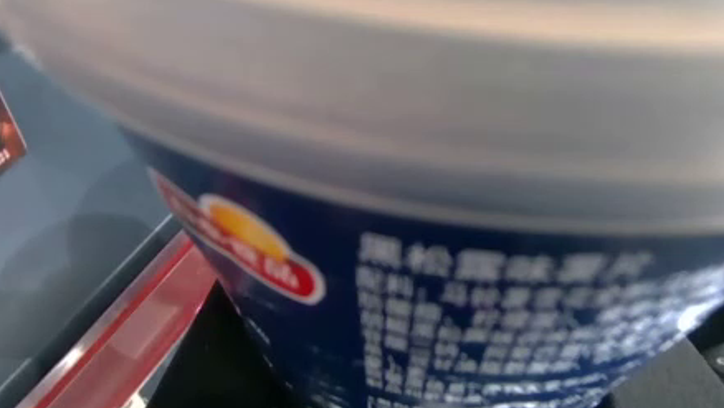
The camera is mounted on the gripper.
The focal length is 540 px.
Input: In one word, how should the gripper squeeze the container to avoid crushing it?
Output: Gently
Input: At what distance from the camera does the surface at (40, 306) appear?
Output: 0.221 m
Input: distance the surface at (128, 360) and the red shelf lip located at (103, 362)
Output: 0.015 m
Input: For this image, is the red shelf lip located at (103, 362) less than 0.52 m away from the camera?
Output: yep
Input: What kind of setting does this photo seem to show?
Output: A store shelf area
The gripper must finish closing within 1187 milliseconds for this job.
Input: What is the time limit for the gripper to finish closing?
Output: The gripper must finish closing within 1187 milliseconds.
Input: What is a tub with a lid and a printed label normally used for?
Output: It is normally used for packaging and storing a product such as food.
